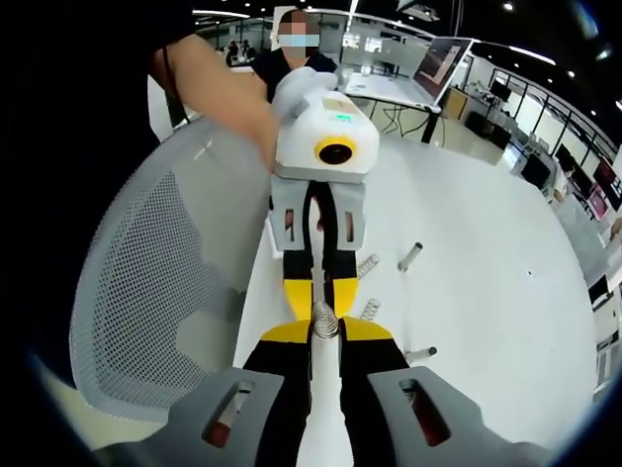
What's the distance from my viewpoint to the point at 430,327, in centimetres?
Approximately 23.1 centimetres
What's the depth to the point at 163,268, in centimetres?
Approximately 17.8 centimetres
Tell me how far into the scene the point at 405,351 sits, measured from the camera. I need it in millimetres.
Approximately 213 millimetres
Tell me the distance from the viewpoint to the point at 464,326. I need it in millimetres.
Approximately 228 millimetres
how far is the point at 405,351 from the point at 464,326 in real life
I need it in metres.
Approximately 0.110 metres
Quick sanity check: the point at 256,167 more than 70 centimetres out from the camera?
No
